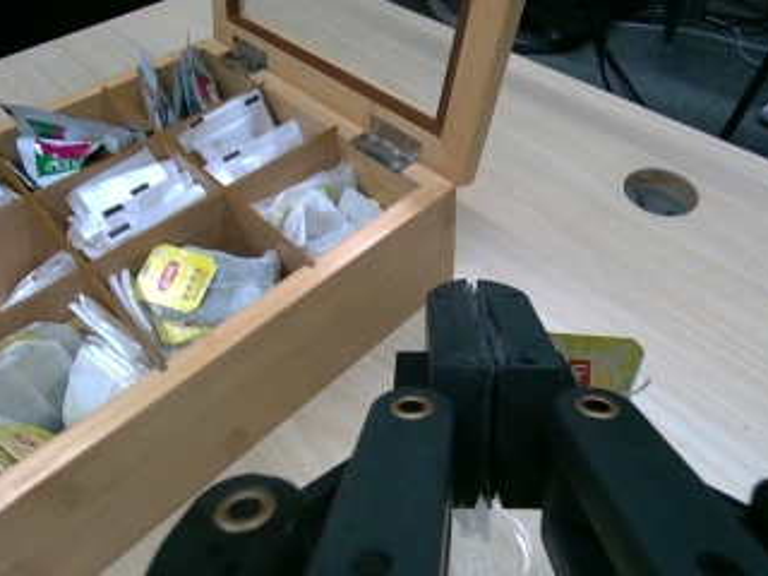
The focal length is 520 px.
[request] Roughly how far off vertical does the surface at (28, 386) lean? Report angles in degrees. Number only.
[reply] 21
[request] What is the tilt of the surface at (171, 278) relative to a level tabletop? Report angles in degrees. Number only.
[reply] 18
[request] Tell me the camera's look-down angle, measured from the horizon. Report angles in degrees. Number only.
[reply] 51
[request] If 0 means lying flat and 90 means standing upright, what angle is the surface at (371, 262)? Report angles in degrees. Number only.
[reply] 90
